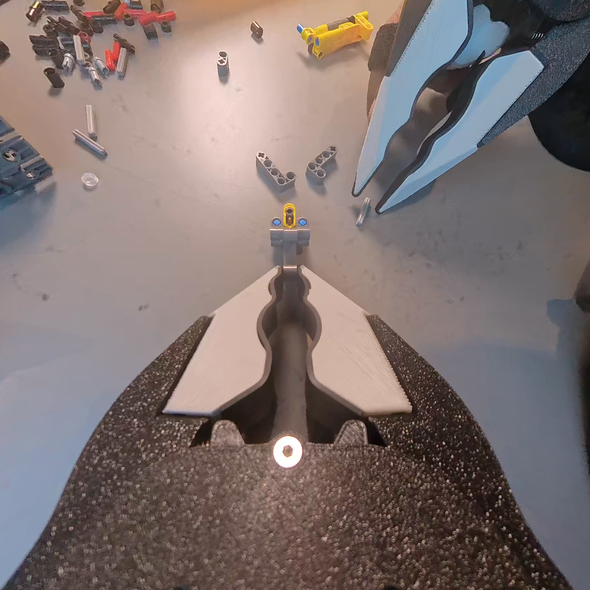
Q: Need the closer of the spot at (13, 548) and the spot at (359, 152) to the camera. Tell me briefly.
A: The spot at (13, 548), it seems.
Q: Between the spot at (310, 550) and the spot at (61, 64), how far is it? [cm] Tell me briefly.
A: 29.5 cm
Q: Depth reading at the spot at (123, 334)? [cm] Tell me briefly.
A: Maybe 13.8 cm.
